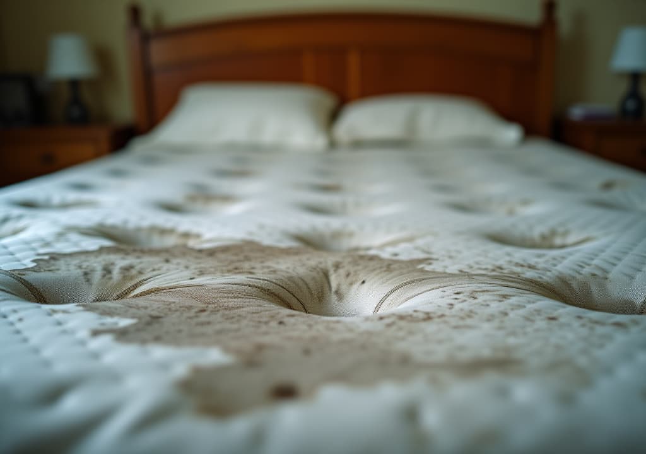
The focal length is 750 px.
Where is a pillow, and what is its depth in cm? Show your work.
Location: (422, 122)
Edges: (339, 118), (522, 128)
Size in pixels = sqrt((522 - 339)**2 + (128 - 118)**2) = 183 px
Real size ~ 66.8 cm
Depth = focal length * real size / size in pixels = 750 * 66.8 / 183 = 273.8 cm
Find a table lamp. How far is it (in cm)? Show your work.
Location: (72, 70)
Edges: (65, 33), (79, 123)
Size in pixels = sqrt((79 - 65)**2 + (123 - 33)**2) = 91 px
Real size ~ 37.4 cm
Depth = focal length * real size / size in pixels = 750 * 37.4 / 91 = 308.2 cm
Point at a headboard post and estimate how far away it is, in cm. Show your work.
Location: (139, 70)
Edges: (133, 4), (143, 132)
Size in pixels = sqrt((143 - 133)**2 + (132 - 4)**2) = 128 px
Real size ~ 53.6 cm
Depth = focal length * real size / size in pixels = 750 * 53.6 / 128 = 314.1 cm
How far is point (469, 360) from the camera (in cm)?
122.2
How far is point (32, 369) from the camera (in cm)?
121.2
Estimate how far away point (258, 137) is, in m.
2.680
